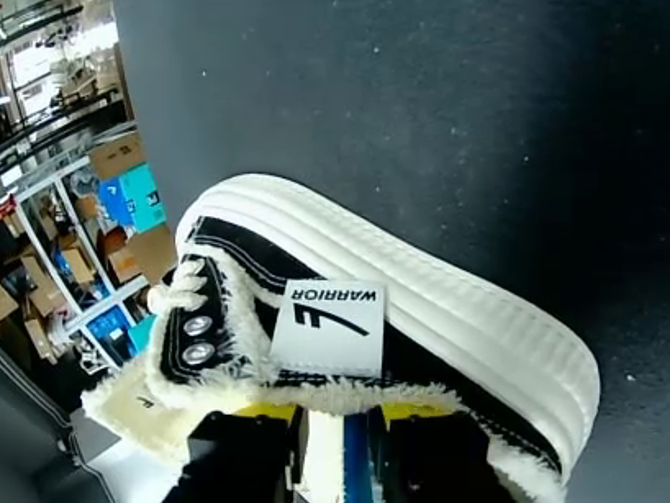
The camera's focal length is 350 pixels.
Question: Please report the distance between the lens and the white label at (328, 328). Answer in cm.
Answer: 10.6 cm.

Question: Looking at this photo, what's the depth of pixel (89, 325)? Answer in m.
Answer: 2.294 m.

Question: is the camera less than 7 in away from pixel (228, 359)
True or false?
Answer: True.

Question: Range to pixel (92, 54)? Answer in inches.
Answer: 114.4 in.

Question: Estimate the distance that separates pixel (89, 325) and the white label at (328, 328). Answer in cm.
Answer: 305.2 cm.

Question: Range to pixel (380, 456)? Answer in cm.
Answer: 7.9 cm.

